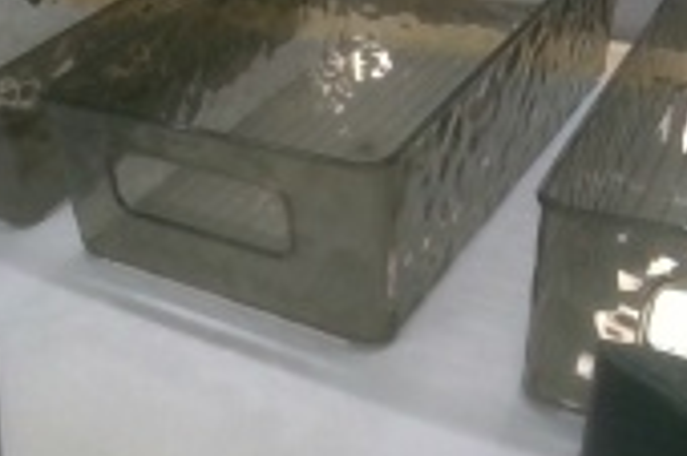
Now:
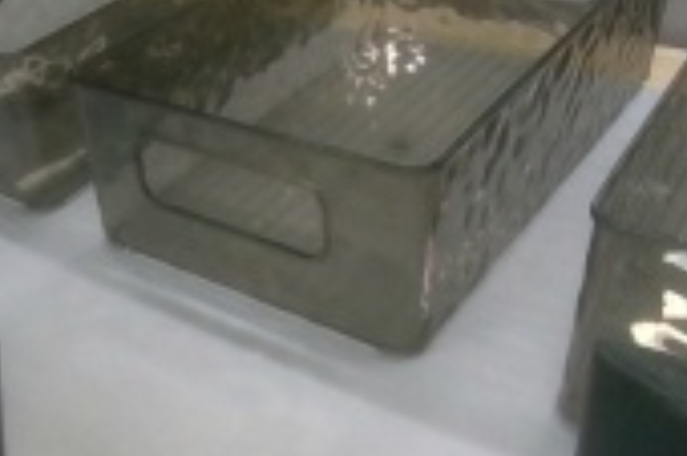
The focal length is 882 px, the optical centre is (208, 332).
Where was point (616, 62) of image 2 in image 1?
[568, 58]
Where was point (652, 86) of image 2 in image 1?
[603, 79]
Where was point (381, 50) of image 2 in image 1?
[347, 58]
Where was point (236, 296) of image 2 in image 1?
[211, 298]
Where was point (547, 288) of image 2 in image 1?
[510, 276]
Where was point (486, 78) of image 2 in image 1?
[449, 80]
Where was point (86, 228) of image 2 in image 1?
[65, 240]
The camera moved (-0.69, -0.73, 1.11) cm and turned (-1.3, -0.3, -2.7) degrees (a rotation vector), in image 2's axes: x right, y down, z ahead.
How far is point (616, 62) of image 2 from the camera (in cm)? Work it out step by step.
In image 1: (568, 58)
Lens distortion: small
With the camera's turn undone = (568, 58) rotated by (1.3, 0.3, 2.7) degrees = (589, 53)
Disparity in x = 589 - 616 = -27 px
Pixels from centre = 589 - 208 = 381 px
Depth = (focal length * move right - pixels from centre * move ahead) / disparity = (882 * (-0.69) - 381 * 1.11) / (-27) = (-608.58 - 422.91) / (-27) = -1031.49 / (-27) = 38.2 cm
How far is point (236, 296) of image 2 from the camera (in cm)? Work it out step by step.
In image 1: (211, 298)
Lens distortion: small
With the camera's turn undone = (211, 298) rotated by (1.3, 0.3, 2.7) degrees = (218, 278)
Disparity in x = 218 - 236 = -18 px
Pixels from centre = 218 - 208 = 10 px
Depth = (focal length * move right - pixels from centre * move ahead) / disparity = (882 * (-0.69) - 10 * 1.11) / (-18) = (-608.58 - 11.1) / (-18) = -619.68 / (-18) = 34.4 cm
